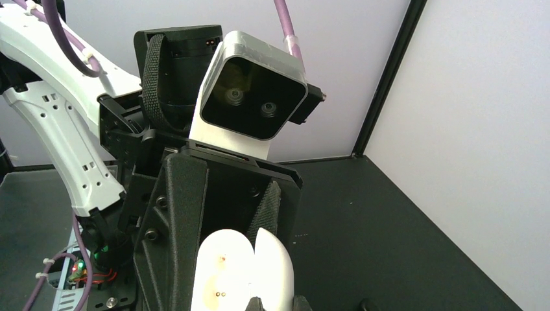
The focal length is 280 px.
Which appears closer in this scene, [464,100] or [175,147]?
[175,147]

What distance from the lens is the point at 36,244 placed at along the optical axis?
51.4 centimetres

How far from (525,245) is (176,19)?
0.866m

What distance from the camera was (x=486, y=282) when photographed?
61.8 centimetres

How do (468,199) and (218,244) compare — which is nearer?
(218,244)

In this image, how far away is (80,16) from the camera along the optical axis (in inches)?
21.18

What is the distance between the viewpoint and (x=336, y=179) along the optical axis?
840mm

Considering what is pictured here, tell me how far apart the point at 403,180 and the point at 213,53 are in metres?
0.798

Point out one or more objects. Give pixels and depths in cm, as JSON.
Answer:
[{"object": "open case", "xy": [224, 272], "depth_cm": 11.6}]

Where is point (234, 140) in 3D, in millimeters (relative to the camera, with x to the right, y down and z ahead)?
(-21, -9, 160)

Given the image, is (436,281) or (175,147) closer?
(175,147)

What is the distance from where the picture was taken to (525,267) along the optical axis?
57.1 cm

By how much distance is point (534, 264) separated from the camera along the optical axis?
0.556 meters

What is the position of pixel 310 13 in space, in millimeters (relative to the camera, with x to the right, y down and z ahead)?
(96, -349, 683)

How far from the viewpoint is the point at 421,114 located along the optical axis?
0.776 metres

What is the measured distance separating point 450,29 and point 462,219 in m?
0.470

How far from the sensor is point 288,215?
0.156 m

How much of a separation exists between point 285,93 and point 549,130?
2.115ft
